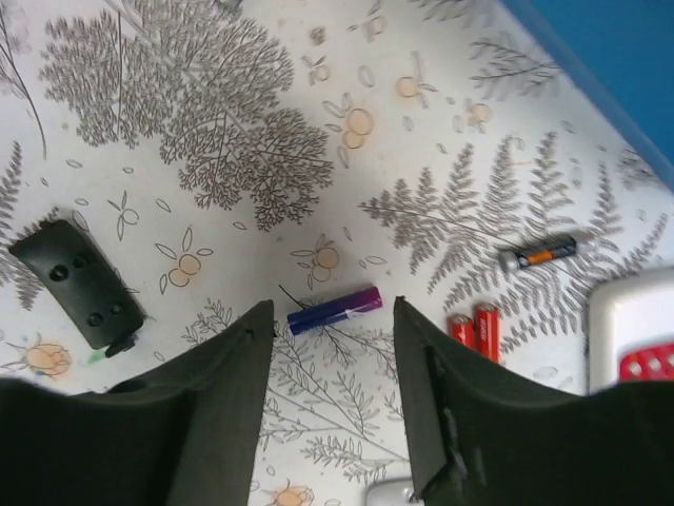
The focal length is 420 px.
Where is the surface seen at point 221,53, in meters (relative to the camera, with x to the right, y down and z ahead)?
(-0.045, -0.080, 0.161)

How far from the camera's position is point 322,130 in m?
0.171

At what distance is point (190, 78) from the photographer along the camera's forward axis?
162 millimetres

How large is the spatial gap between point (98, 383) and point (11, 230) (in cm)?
7.8

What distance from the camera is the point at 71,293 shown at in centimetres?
17.6

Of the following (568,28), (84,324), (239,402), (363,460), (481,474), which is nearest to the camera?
(481,474)

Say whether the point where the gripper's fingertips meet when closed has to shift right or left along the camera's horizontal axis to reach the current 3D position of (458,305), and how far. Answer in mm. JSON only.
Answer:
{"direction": "right", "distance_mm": 59}

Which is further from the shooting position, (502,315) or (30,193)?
(502,315)

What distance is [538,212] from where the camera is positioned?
18.8 cm

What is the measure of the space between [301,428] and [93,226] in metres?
0.135

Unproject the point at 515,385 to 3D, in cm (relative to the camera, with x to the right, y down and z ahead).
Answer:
(3.3, 2.3, 7.5)

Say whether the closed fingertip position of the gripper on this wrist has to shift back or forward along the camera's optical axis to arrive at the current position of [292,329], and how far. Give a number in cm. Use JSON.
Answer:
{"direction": "forward", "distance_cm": 3.8}

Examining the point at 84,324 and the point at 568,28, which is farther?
the point at 84,324

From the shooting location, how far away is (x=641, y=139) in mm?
173

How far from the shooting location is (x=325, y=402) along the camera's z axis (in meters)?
0.205

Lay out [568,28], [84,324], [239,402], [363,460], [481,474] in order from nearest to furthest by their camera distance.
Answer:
[481,474] → [239,402] → [568,28] → [84,324] → [363,460]

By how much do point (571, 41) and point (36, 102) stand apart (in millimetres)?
210

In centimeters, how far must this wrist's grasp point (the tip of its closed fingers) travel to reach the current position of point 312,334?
5.0

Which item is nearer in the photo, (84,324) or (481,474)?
(481,474)

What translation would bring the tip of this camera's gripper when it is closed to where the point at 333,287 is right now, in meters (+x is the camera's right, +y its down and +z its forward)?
(0.000, -0.006, 0.040)

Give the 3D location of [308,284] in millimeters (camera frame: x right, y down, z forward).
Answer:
(-13, 12, 188)

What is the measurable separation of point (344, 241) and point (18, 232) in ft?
0.454

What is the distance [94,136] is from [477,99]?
158 millimetres

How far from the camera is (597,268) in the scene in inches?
7.77

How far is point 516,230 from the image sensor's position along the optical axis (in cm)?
18.9

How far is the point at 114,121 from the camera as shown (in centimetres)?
16.4

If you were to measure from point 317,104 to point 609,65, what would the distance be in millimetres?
116
